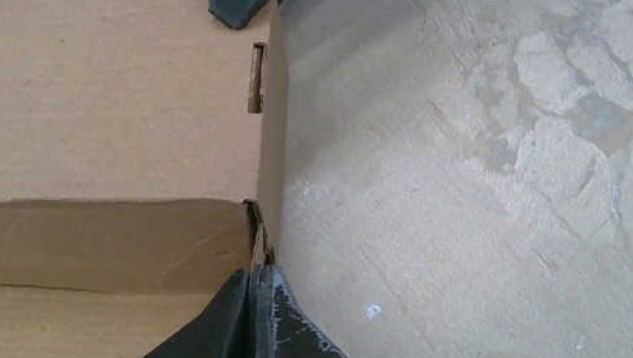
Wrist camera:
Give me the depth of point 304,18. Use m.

0.258

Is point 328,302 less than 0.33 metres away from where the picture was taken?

yes

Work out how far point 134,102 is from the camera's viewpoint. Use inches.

6.5

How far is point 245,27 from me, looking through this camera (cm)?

18.0

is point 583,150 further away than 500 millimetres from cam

no

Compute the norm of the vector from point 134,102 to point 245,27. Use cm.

4.4

